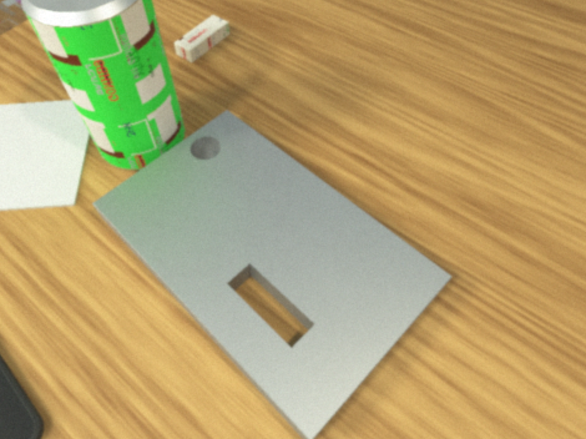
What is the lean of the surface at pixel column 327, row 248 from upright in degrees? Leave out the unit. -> 90
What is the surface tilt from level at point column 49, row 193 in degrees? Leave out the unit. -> 0
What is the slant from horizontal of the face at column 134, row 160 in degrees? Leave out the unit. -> 90
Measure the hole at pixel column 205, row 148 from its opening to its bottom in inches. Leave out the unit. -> 0.6
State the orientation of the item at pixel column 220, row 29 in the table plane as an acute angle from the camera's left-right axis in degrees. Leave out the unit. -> 54
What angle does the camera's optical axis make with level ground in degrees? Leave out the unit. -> 58
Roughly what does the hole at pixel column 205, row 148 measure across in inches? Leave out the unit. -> 0.8
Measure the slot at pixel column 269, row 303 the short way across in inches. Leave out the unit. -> 0.7
